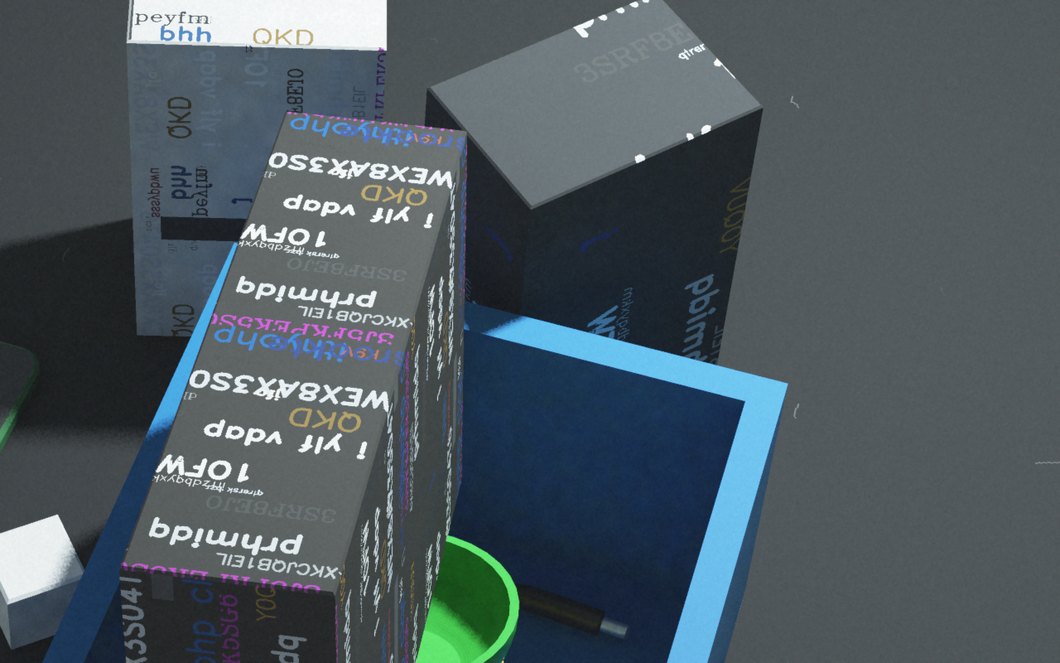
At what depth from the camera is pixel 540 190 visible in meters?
1.089

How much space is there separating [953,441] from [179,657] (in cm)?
45.5

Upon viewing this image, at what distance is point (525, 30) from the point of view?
137.5 cm

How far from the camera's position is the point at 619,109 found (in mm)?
1116

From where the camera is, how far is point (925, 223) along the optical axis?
131.8 cm

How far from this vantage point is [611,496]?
1153 millimetres

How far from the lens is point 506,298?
3.706 ft

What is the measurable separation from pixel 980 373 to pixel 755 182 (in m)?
0.129

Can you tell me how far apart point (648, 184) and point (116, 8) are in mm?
343

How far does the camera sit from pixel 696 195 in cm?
113.7

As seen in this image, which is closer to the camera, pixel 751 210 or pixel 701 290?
pixel 701 290

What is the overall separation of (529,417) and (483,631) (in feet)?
0.285

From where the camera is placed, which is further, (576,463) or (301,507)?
(576,463)

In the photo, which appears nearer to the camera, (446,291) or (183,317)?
(446,291)

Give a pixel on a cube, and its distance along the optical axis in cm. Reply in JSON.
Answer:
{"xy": [36, 580], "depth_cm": 113.5}

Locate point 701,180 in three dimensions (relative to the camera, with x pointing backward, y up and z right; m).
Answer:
(-1.132, 0.053, 0.060)

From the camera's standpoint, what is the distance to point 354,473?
0.887 m

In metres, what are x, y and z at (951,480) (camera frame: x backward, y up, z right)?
(-1.232, -0.057, 0.162)
